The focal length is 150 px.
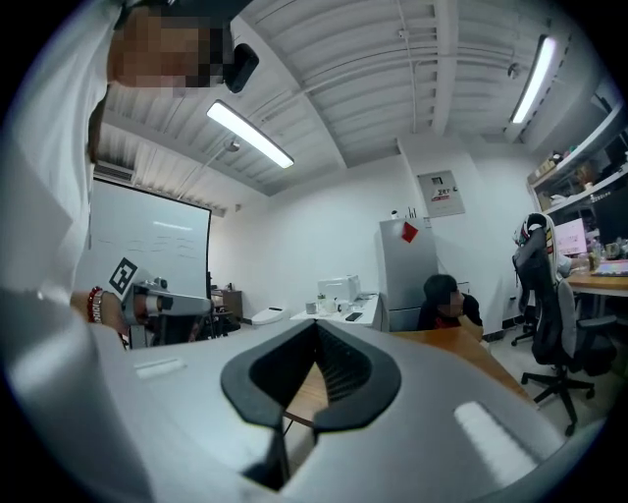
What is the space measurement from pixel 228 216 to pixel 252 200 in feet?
3.505

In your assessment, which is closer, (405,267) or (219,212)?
(405,267)

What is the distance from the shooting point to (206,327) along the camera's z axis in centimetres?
142.6

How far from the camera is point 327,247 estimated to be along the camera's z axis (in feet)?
7.433

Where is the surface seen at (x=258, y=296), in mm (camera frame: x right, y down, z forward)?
(-1182, 1010, 2826)

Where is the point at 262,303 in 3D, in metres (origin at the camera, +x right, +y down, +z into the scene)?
(-1.079, 1.127, 2.758)

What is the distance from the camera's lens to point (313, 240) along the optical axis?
2.396 meters

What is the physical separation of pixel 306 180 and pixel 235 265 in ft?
8.260

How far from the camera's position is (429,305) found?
0.868 m

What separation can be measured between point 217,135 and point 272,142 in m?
0.914

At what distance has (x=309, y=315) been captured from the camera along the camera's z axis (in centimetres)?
110.7

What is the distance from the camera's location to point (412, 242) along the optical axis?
48.70 inches

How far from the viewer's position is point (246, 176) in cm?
251.4

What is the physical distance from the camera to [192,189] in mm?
2581

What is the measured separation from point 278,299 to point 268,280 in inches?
16.38

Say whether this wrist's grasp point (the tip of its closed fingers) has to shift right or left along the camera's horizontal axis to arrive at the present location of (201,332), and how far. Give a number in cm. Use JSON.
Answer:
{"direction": "left", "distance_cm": 135.3}

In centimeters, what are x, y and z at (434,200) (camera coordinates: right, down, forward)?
(142.3, -55.5, 146.6)

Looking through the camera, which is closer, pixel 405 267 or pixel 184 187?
pixel 405 267

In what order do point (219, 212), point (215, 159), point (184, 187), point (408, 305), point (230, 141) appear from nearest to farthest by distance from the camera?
point (408, 305), point (230, 141), point (215, 159), point (184, 187), point (219, 212)

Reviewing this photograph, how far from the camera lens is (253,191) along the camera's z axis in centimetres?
276.5

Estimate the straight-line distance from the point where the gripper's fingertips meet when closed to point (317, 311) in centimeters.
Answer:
115.4

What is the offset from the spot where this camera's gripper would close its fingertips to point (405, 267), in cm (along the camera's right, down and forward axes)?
(82.6, 13.8, 112.1)

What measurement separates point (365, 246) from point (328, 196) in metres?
1.025

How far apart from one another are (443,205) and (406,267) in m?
0.985

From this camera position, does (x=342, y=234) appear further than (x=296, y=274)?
No

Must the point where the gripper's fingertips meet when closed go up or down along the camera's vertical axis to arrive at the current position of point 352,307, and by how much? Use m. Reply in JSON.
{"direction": "down", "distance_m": 0.449}

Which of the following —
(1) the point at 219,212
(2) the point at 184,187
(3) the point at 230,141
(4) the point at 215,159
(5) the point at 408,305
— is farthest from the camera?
(1) the point at 219,212
